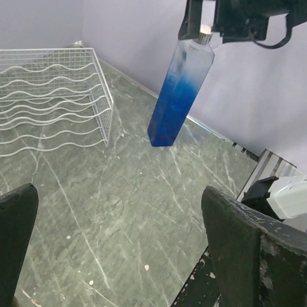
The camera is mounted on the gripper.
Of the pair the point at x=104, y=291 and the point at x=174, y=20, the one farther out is the point at x=174, y=20.
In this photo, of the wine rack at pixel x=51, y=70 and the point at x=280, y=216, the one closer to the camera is the point at x=280, y=216.
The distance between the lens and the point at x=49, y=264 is 486 mm.
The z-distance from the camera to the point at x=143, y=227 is 577 mm.
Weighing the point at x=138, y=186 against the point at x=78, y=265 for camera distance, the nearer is the point at x=78, y=265.
